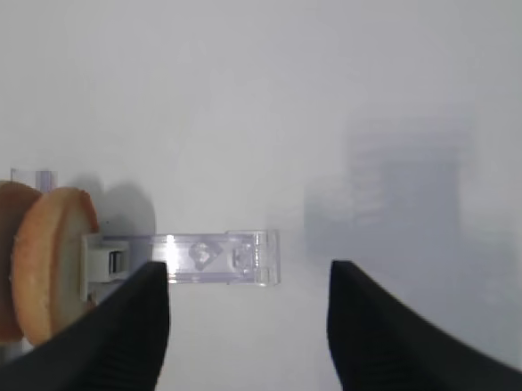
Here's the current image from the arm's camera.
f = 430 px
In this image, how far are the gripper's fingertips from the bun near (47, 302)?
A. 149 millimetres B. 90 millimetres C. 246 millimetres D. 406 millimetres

A

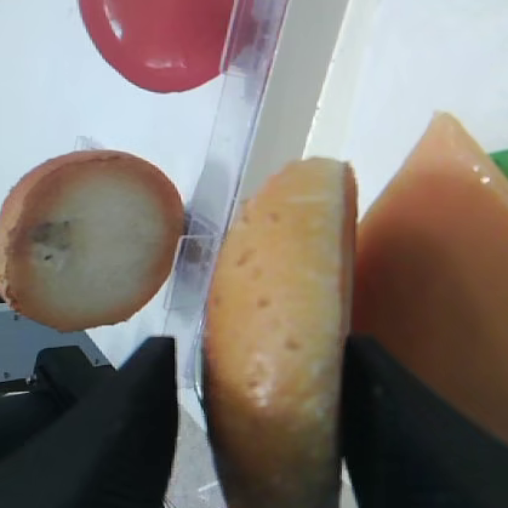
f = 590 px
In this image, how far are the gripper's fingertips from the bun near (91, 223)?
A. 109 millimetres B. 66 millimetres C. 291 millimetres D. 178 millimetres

D

